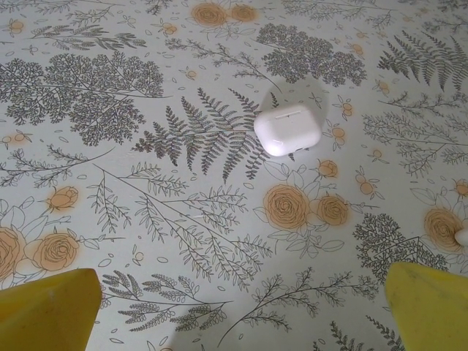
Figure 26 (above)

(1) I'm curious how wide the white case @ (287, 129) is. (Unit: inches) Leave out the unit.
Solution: 2
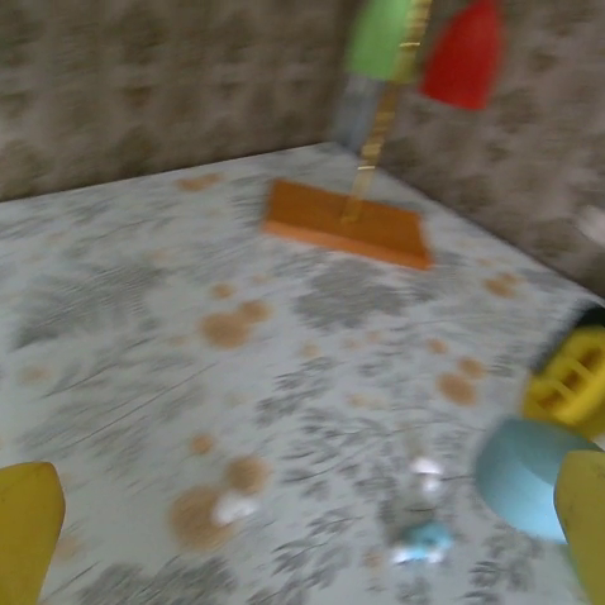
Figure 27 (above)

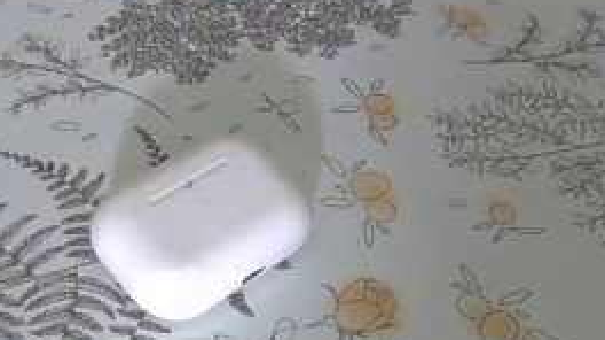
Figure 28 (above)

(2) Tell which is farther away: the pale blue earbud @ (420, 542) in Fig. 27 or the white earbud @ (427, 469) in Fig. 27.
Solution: white earbud
